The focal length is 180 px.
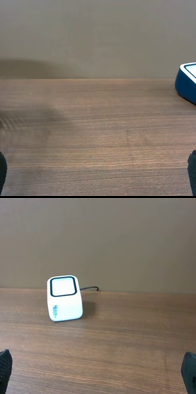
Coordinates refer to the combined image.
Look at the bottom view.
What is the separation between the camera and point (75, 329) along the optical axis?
433 mm

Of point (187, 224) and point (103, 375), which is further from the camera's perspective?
point (187, 224)

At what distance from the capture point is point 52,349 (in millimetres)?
373

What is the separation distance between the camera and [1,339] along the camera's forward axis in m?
0.41

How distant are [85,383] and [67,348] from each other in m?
0.10

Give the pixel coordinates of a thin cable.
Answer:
[89, 287]

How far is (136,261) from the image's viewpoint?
0.57 m

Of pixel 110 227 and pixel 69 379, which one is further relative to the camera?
pixel 110 227

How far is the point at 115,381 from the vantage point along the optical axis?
295 millimetres

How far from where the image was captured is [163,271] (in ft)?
1.88

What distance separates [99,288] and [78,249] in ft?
0.51

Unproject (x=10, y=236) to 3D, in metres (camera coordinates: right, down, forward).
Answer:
(-0.302, -0.204, 0.604)

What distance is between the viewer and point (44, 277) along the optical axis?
655 millimetres

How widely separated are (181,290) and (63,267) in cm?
40.9

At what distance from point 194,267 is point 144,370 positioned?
390 mm

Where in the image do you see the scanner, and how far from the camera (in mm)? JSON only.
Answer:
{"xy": [64, 298], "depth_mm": 455}

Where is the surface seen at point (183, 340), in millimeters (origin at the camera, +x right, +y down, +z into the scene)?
(184, 96, 378)

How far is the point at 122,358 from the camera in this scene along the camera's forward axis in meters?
0.34

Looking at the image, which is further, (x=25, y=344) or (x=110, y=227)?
(x=110, y=227)
